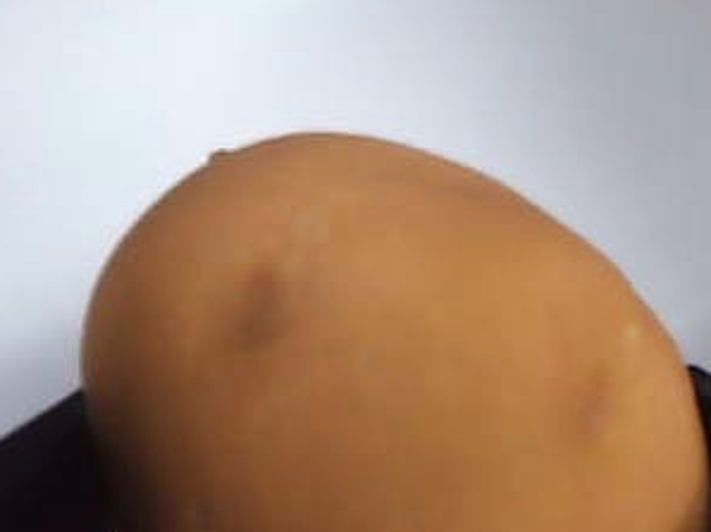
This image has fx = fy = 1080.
The potato at 402,449 appears at a camera distance of 10 cm.
In this photo, of pixel 320,304 and pixel 528,187, the more distant one is pixel 528,187.
From where the picture was taken, pixel 418,187 is about 12 cm away.
The camera sees pixel 611,65 at a depth of 41 cm.
Pixel 662,258 appears at a camera distance of 38 cm.
Pixel 8,225 has a depth from the camera of 37 cm.
